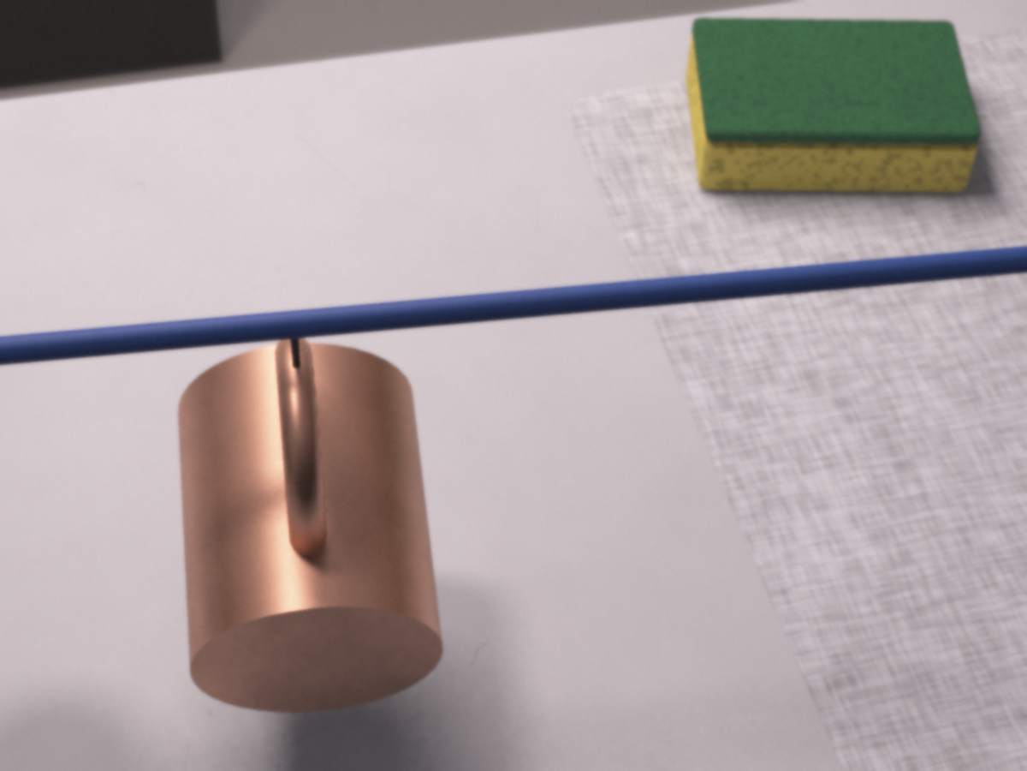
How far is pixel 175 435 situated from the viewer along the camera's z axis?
2.274 ft

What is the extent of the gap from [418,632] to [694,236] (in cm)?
27.0

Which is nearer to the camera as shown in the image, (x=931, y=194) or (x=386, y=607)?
(x=386, y=607)

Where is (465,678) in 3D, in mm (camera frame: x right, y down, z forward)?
(-15, 92, 634)

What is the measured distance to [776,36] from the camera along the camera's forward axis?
793 millimetres

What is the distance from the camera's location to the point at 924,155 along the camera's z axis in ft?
2.518

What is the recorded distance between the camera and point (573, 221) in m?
0.768

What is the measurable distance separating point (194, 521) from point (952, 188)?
1.187ft

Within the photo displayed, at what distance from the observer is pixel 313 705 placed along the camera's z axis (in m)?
0.577

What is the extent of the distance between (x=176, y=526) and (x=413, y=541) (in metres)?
0.144

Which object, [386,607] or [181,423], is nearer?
[386,607]

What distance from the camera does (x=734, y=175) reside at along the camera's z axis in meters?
0.773

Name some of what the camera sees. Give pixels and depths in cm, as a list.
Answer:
- mug (305, 551): 52.7 cm

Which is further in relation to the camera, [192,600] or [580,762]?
[580,762]

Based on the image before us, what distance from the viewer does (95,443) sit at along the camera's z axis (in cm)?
69.0

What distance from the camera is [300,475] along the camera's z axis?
0.511 m

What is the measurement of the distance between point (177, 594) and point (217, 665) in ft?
0.358

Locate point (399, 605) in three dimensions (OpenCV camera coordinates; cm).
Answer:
(-3.0, 5.8, 53.4)
